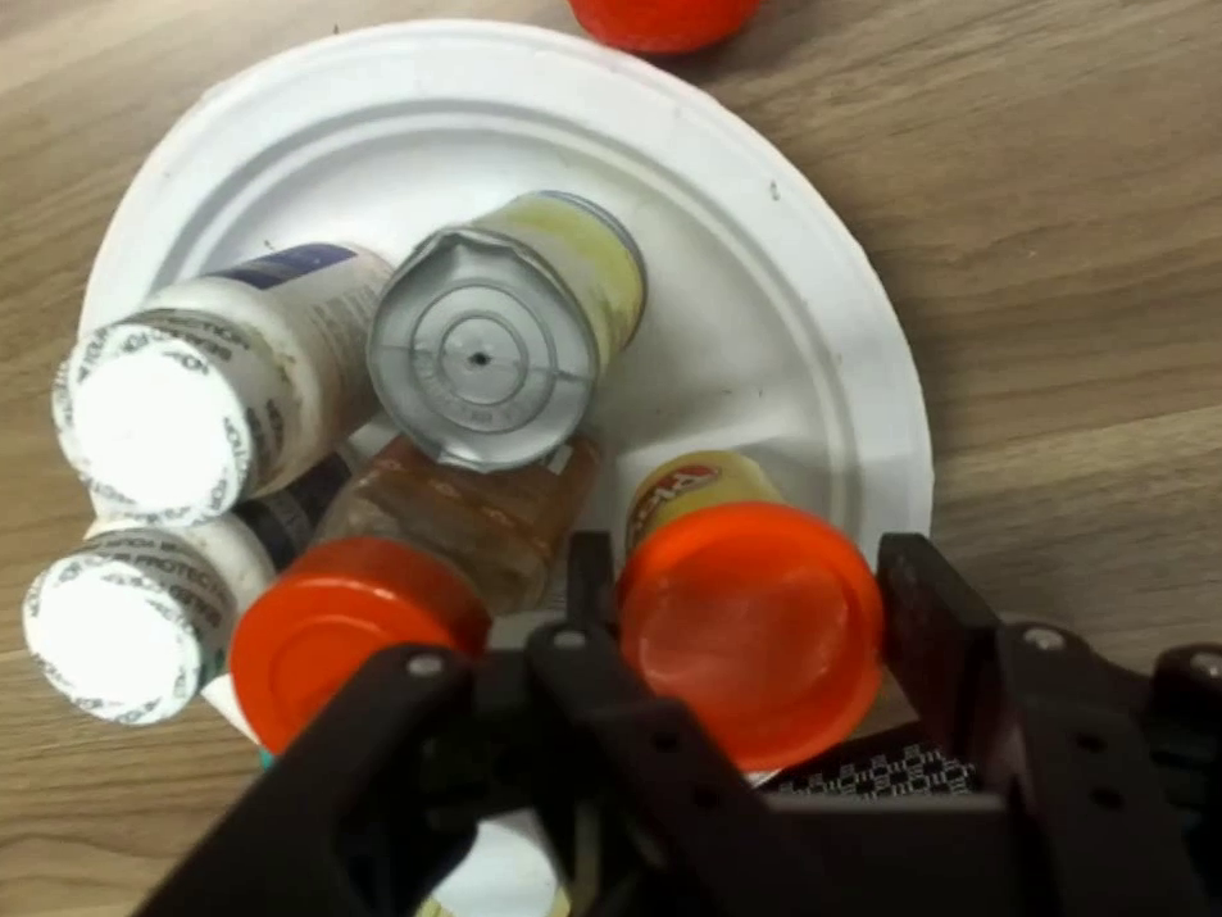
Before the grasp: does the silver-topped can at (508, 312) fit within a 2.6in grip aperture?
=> yes
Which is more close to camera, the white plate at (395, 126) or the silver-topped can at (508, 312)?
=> The closer one is the silver-topped can.
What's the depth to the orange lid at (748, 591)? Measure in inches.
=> I'd estimate 6.4in.
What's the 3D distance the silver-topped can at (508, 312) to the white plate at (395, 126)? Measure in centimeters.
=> Just about 7.0cm.
